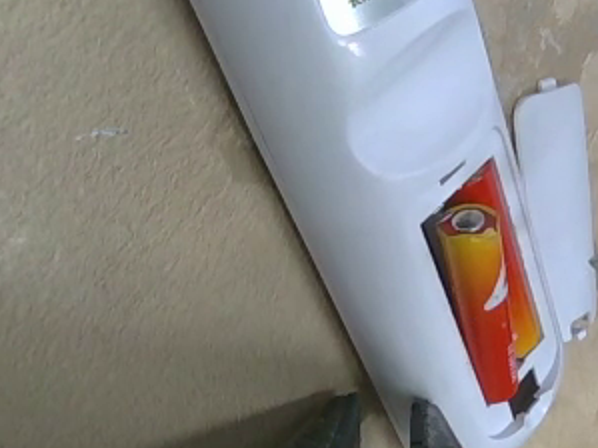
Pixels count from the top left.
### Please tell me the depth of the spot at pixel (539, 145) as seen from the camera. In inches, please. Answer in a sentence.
The depth of the spot at pixel (539, 145) is 6.7 inches.

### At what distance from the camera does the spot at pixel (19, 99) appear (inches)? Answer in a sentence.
The estimated depth of the spot at pixel (19, 99) from the camera is 4.1 inches.

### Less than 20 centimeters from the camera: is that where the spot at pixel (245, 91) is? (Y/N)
Y

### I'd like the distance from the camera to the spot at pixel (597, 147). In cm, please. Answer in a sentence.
Relative to the camera, the spot at pixel (597, 147) sits at a depth of 19.5 centimeters.

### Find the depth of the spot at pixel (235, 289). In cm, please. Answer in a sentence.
The spot at pixel (235, 289) is at a depth of 13.0 centimeters.

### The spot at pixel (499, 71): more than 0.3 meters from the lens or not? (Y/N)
N

